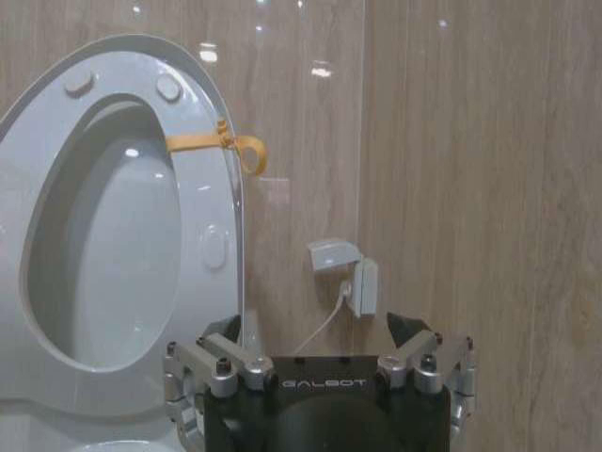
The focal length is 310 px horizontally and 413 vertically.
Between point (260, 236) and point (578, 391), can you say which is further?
point (260, 236)

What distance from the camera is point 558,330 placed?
1.019ft

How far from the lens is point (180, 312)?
406 mm

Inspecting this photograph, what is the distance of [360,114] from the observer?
2.747 ft

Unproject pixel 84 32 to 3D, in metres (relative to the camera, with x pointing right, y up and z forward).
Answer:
(-0.549, 0.371, 0.750)

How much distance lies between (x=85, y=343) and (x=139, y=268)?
10.8 cm

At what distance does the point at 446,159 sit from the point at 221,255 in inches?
15.39

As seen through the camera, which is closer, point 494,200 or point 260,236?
point 494,200

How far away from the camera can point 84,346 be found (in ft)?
1.46

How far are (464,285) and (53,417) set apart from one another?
0.60 m

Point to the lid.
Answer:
(112,253)

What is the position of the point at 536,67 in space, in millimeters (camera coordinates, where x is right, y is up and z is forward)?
(270, 141, 345)

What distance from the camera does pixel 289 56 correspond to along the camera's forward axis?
81.9cm

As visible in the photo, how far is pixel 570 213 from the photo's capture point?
302 millimetres

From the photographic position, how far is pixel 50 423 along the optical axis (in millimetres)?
406

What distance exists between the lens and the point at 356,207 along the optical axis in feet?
2.71

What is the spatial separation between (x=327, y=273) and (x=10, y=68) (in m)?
0.86

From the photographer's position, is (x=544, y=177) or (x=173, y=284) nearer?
(x=544, y=177)
